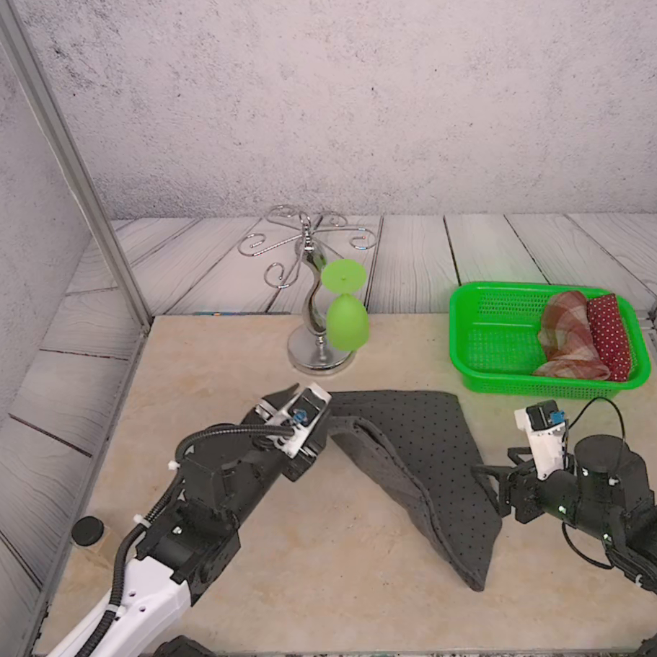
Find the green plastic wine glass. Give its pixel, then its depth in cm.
(347, 326), 100.3 cm
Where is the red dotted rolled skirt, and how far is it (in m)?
(608, 334), 1.071 m
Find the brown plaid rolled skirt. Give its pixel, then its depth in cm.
(566, 335), 106.2 cm
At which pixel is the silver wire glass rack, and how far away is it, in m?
(310, 353), 1.167 m
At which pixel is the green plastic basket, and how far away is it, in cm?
(495, 327), 120.2 cm
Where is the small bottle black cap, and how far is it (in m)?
(87, 530), 0.811 m
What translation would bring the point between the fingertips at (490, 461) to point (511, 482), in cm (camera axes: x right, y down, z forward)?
0.7, 0.8, -9.4
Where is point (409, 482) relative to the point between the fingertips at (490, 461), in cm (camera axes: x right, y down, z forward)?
-11.3, 3.4, 1.9
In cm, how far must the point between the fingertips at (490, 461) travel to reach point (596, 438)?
19.0
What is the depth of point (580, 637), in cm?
80.5
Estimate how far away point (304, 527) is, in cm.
91.9
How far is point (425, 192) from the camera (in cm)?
104.6
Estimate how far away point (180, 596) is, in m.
0.516
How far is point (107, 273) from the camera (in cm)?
113.2
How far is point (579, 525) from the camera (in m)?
0.633
